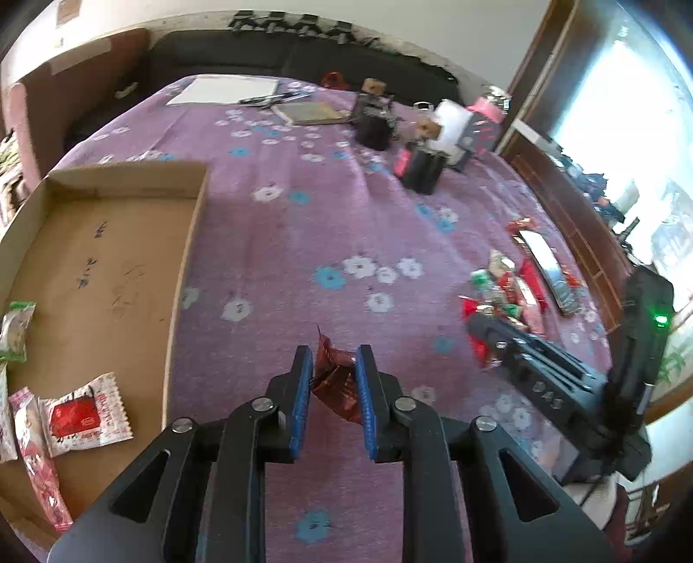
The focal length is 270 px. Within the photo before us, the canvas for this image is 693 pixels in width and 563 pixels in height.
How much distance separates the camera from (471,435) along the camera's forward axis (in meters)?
0.063

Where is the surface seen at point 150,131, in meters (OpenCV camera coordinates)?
(-0.252, -0.209, 0.259)

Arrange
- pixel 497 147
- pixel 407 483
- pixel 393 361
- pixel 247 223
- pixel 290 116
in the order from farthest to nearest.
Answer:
pixel 497 147
pixel 290 116
pixel 247 223
pixel 393 361
pixel 407 483

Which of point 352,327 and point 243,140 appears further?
point 243,140

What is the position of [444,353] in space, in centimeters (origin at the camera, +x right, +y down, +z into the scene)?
(8.7, 5.5, 19.3)

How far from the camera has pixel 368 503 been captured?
0.384 feet

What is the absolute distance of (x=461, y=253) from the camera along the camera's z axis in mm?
272

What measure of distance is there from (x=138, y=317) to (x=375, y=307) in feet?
0.559

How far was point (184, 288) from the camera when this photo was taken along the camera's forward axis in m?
0.165

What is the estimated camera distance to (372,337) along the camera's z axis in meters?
0.185

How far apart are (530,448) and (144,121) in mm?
620

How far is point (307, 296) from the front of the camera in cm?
19.0

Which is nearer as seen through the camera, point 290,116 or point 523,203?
point 290,116

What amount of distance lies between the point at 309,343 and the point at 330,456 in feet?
0.242

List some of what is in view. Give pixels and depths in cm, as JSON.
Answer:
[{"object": "dark red foil snack packet", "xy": [335, 381], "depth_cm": 12.2}, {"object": "cardboard tray", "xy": [191, 242], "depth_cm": 15.2}]

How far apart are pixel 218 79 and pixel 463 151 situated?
0.523m

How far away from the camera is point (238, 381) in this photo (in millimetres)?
143

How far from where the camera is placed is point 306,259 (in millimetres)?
208
